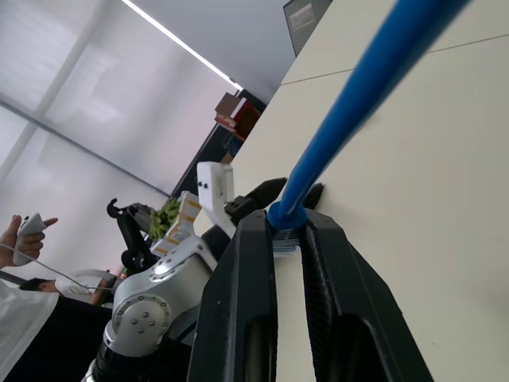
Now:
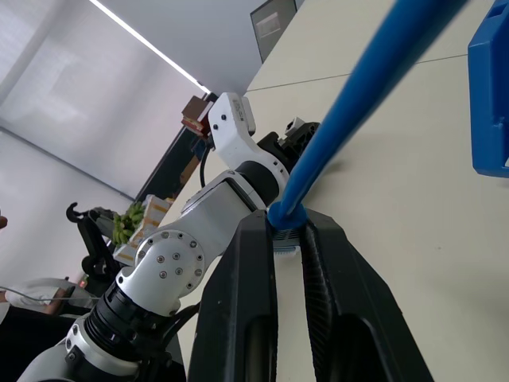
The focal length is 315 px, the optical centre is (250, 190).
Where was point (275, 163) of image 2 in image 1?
hidden
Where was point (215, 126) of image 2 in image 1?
moved
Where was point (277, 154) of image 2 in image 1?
hidden
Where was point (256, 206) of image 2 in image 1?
hidden
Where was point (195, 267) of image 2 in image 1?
hidden
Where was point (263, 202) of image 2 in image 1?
hidden
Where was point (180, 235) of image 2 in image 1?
moved
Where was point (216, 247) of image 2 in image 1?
hidden
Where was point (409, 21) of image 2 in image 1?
on the gripper
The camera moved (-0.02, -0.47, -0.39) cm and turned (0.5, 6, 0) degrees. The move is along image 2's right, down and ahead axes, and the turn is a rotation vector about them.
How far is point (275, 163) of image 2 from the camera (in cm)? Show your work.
Same point in image 1: hidden, so can't triangulate
Depth ≈ 28.2 cm
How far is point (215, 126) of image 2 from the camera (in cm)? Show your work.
Same point in image 1: it moved, so can't triangulate
Depth ≈ 30.1 cm
